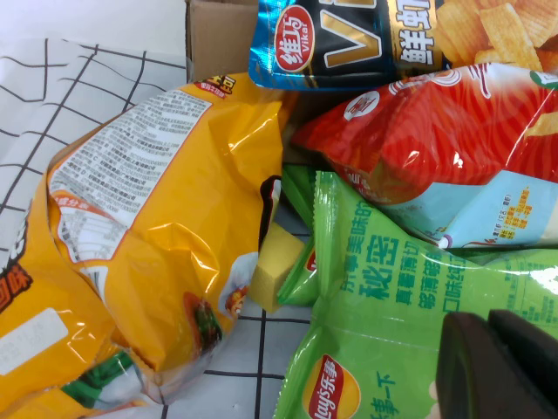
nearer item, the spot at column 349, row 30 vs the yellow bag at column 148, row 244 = The yellow bag at column 148, row 244
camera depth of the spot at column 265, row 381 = 30.3 centimeters
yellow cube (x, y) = column 275, row 273
